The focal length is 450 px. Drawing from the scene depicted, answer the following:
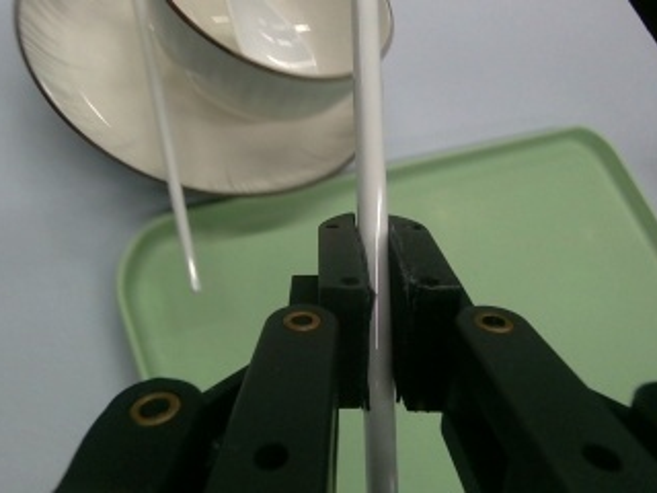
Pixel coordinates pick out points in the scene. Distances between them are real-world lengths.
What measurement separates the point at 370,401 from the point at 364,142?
0.184 ft

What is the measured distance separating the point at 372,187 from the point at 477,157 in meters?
0.229

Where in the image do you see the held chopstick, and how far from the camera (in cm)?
(368, 155), 10.1 cm

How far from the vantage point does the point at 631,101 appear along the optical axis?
0.427 metres

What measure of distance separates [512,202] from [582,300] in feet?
0.264

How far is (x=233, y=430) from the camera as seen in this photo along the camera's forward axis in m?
0.052

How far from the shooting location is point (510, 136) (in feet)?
1.115

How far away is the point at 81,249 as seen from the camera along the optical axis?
195 mm

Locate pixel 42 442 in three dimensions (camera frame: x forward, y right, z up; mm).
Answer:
(166, -108, -74)

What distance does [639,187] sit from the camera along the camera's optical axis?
35.4 cm

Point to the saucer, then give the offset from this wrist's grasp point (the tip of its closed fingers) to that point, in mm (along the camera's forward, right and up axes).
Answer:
(109, 109), offset (103, -115, 68)

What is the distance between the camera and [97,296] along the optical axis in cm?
19.1

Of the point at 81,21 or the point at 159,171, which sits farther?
the point at 81,21

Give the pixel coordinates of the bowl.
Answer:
[243, 70]

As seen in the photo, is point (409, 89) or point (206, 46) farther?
point (409, 89)

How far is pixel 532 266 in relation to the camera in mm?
292

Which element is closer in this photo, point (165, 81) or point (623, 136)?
point (165, 81)

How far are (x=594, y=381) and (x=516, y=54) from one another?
272 millimetres

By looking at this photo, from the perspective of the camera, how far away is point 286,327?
0.071 metres

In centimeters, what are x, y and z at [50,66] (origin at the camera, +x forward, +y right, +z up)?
(19.9, -12.6, 8.1)
